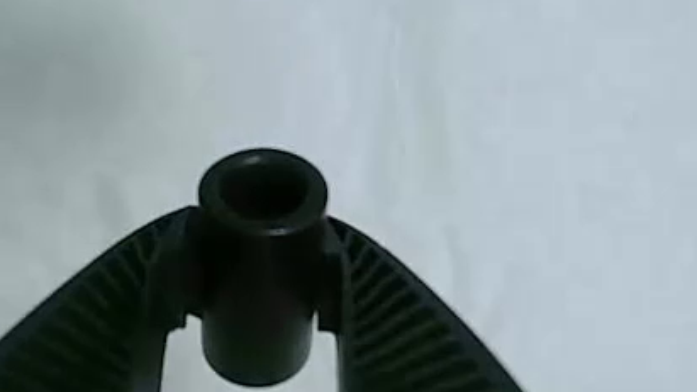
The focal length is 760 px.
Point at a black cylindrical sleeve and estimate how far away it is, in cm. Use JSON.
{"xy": [262, 314], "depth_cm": 12.6}
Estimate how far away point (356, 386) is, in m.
0.094
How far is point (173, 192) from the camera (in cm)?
20.9
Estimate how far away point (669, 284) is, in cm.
20.5
